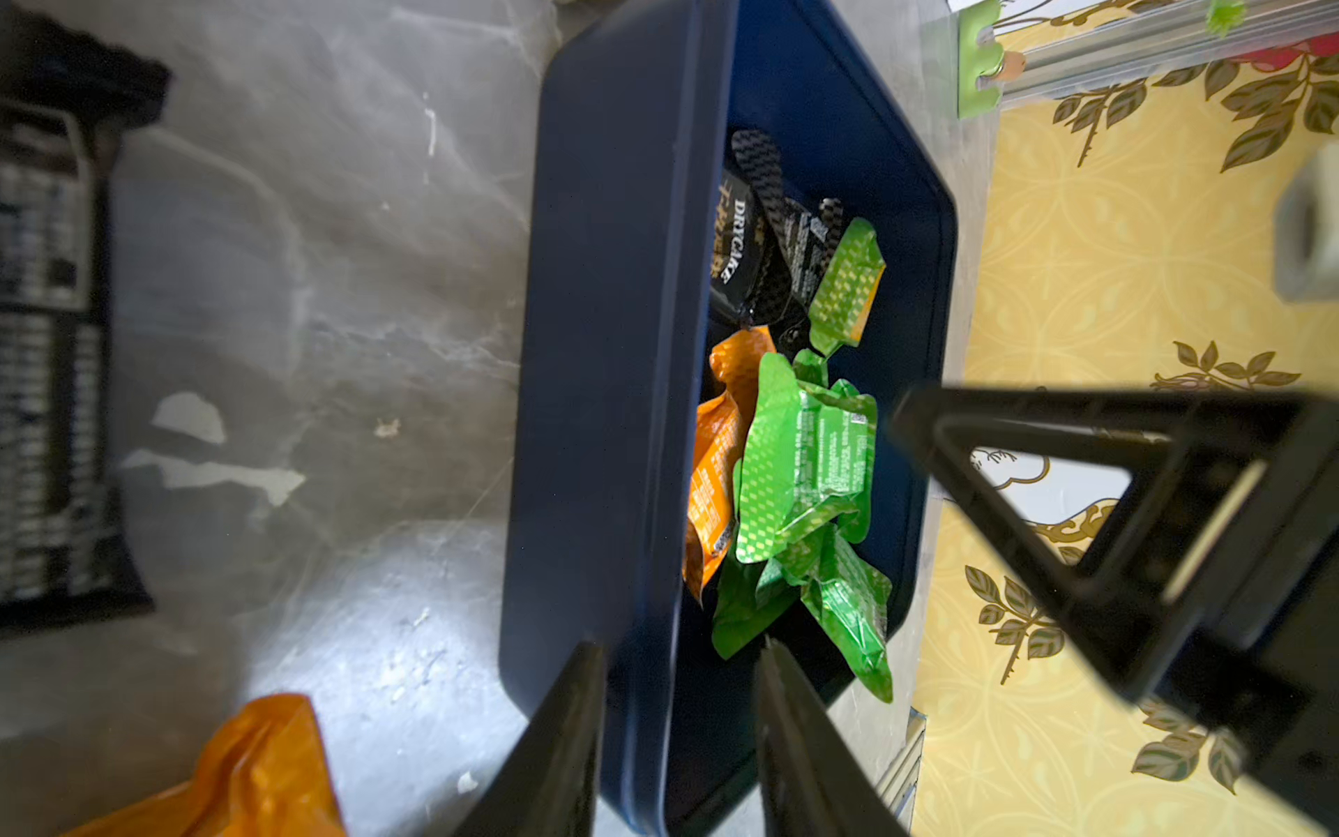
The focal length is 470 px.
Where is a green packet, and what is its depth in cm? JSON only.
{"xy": [811, 434], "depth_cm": 17.6}
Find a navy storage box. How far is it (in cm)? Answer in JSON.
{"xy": [676, 71], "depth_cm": 8.7}
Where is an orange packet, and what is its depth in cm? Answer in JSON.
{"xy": [736, 356], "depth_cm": 17.4}
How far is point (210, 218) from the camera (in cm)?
8.0
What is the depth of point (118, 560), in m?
0.071
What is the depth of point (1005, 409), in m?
0.124
